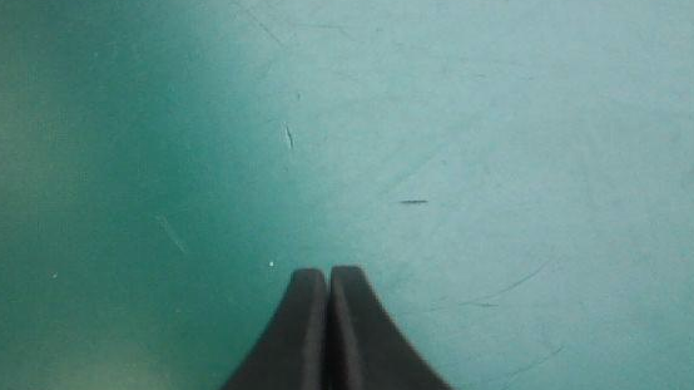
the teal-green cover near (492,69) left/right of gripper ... right
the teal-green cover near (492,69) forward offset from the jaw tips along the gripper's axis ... 0.122 metres
